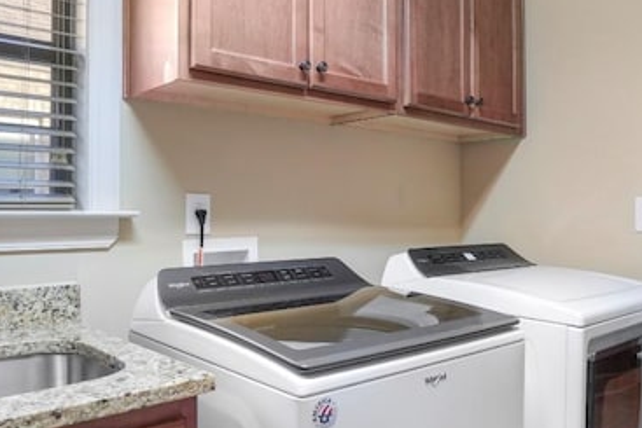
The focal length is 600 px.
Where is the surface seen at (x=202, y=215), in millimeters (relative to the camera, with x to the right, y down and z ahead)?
(-352, 5, 1769)

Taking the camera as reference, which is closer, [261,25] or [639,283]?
[261,25]

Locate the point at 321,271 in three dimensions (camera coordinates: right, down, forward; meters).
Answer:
(0.00, 0.17, 1.78)

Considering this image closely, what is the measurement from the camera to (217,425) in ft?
3.96

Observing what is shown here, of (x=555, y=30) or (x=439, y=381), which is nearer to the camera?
(x=439, y=381)

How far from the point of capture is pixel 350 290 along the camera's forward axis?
173cm

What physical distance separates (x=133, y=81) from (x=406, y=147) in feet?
3.90

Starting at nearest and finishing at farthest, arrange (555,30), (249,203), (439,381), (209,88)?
(439,381) < (209,88) < (249,203) < (555,30)

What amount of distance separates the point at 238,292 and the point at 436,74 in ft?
3.28

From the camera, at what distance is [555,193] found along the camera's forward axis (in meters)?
2.37

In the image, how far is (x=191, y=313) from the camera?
1.35 metres

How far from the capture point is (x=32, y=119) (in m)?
1.56

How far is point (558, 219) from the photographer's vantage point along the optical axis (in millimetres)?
2369

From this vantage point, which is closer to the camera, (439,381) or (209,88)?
(439,381)

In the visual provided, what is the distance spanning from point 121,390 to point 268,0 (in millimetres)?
1030

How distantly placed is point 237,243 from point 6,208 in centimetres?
65

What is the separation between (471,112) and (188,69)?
1128 millimetres

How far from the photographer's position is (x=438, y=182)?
2571mm

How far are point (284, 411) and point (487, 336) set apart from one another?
570 mm

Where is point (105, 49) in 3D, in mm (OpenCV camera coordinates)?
(-571, -436, 1581)

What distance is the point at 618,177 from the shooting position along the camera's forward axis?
2.20m

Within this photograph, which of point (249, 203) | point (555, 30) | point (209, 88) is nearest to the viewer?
point (209, 88)

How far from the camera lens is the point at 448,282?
186 cm
